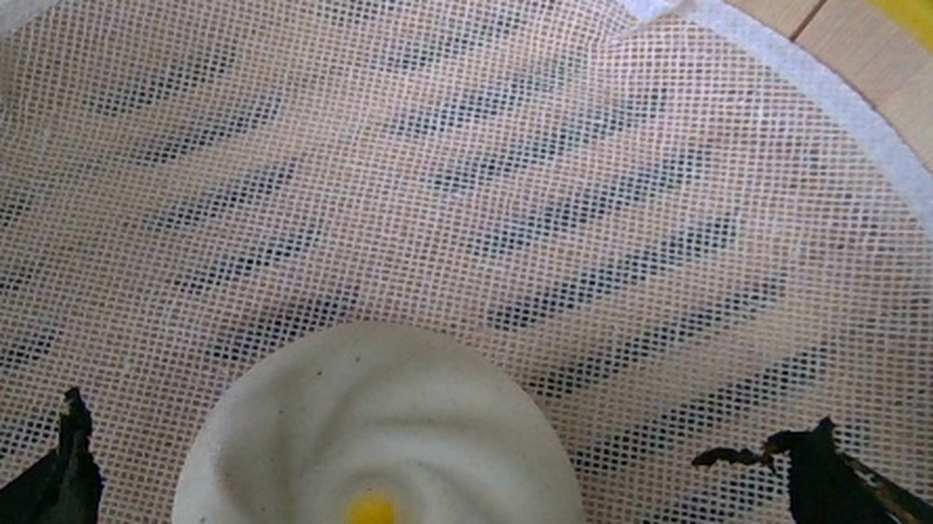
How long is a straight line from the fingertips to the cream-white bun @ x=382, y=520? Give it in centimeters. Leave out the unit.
1.0
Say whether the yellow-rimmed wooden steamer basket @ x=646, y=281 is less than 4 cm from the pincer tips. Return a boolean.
False
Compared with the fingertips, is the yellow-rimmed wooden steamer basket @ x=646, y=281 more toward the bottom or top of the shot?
Top
